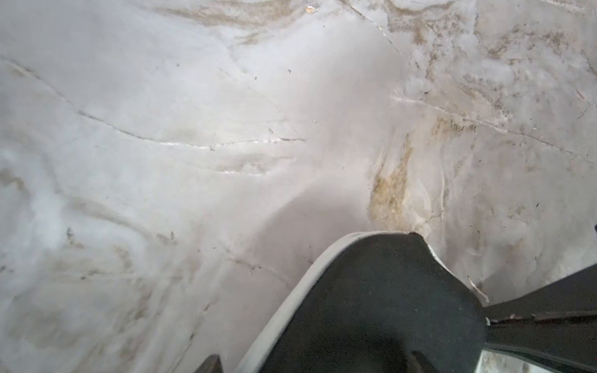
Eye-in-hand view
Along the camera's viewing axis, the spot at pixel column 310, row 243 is 128 mm out.
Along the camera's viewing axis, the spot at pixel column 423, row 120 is 162 mm out.
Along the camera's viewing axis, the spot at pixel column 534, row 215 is 163 mm out.
